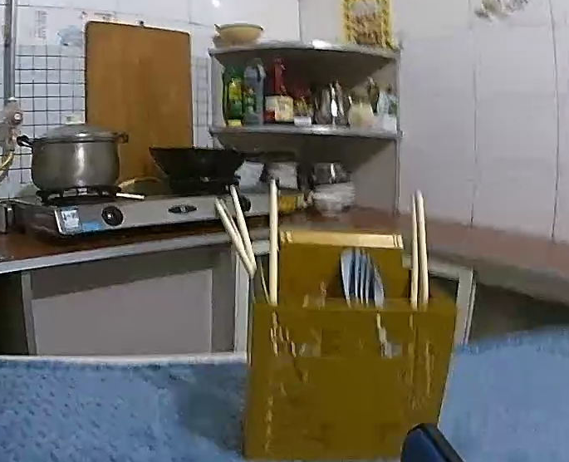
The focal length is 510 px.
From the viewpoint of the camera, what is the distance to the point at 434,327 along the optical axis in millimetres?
355

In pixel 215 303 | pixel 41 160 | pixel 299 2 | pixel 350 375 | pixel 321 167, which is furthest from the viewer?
pixel 299 2

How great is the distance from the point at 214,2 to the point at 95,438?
1.94 metres

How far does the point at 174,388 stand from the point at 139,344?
870 millimetres

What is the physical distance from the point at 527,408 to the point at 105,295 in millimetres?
997

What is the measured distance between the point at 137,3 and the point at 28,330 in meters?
1.27

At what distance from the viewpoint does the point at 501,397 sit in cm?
48.6

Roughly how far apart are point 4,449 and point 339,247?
0.31 metres

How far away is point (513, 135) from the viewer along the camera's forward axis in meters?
1.68

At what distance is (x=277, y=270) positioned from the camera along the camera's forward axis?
1.344 ft

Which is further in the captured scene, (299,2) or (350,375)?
(299,2)

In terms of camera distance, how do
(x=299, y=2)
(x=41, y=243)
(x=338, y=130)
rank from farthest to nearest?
(x=299, y=2), (x=338, y=130), (x=41, y=243)

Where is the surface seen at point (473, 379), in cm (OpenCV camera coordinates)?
(21.4, 15.6, 52.8)

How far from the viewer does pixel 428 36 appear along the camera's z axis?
6.126 feet

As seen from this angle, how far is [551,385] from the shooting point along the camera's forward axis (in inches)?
20.37

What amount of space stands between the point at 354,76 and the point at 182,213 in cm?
108.7

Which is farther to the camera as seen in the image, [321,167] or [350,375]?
[321,167]

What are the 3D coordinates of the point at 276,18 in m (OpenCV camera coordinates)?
(-0.006, -0.962, 2.198)

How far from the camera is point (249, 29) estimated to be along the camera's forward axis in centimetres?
189.3

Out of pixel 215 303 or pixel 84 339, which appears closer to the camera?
pixel 84 339

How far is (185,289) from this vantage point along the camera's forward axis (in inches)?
53.89

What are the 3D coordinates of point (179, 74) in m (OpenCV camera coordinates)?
(-0.373, -0.594, 1.844)

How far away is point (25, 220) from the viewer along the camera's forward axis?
4.136 ft
